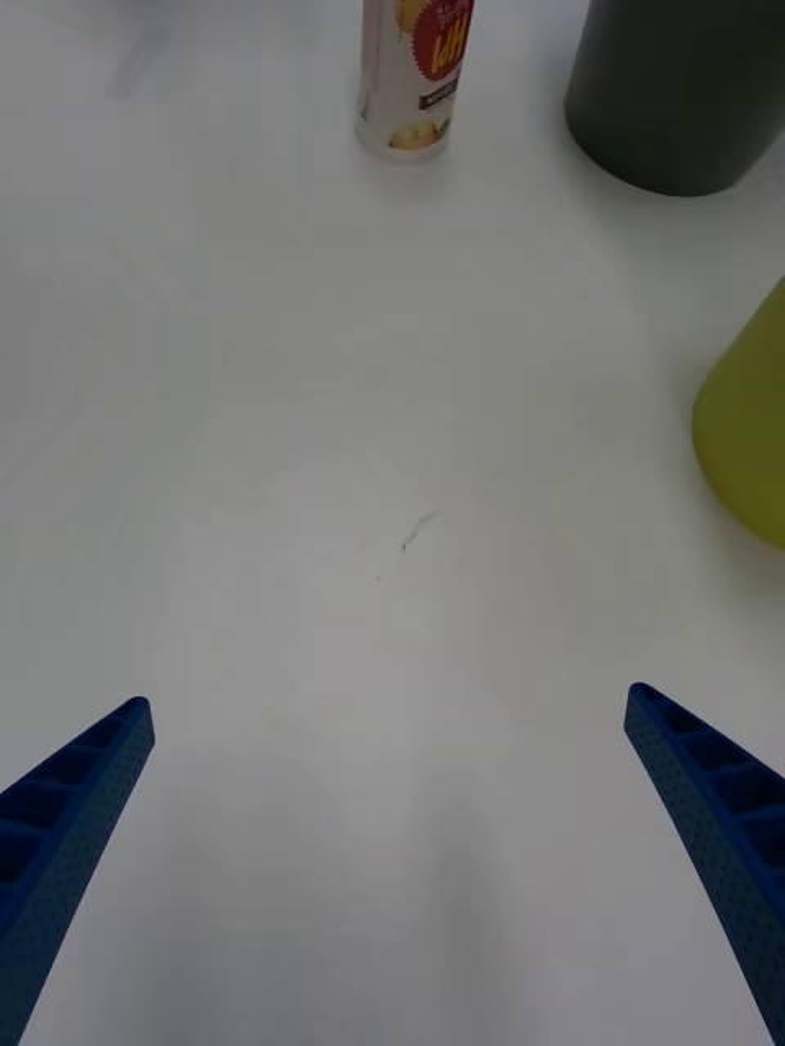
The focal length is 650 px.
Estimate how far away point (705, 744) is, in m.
0.144
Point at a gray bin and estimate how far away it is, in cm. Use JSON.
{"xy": [679, 90], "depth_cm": 40.2}
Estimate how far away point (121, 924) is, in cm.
25.9
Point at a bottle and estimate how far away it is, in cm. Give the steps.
Pixel: (417, 74)
Endpoints: (360, 75), (458, 80)
Apparent size = √((458 − 360)² + (80 − 75)²) = 98 px
True size ≈ 6.2 cm
Depth = focal length × true size ÷ apparent size = 650 × 6.2 ÷ 98 = 41.1 cm
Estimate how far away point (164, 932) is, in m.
0.260
